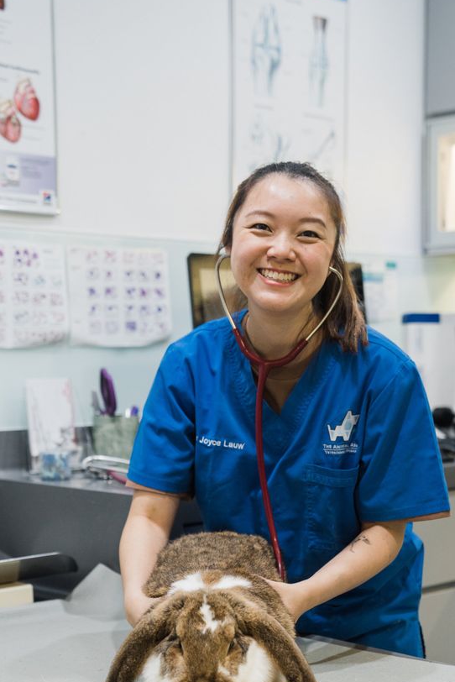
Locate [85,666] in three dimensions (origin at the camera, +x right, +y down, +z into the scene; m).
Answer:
(-0.19, 0.43, 1.21)

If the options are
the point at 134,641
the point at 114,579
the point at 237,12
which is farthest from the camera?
the point at 237,12

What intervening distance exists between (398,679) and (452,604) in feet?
3.93

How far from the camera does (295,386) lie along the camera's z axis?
140 cm

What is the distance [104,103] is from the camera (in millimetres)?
2276

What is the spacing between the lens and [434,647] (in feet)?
7.33

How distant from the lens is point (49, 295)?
7.03ft

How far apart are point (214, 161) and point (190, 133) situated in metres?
0.11

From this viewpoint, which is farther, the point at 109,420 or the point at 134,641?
the point at 109,420

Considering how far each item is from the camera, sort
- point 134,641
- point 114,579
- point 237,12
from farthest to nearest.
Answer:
point 237,12 > point 114,579 > point 134,641

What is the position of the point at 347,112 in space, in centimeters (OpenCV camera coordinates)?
(37, -70, 286)

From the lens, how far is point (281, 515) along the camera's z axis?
1.39 metres

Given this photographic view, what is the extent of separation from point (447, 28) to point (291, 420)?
2.07 meters

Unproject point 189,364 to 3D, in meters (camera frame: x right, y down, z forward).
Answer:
(-0.06, 0.04, 1.44)

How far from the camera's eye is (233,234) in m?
1.40

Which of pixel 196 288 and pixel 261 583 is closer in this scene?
pixel 261 583

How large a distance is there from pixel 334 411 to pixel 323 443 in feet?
0.17

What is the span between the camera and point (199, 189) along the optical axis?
2.49 meters

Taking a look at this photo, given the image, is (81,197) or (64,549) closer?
(64,549)

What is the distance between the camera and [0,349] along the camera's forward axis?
206 centimetres

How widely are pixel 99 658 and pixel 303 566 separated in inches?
13.0

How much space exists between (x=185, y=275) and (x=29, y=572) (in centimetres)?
97

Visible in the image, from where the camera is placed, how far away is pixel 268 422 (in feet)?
4.61
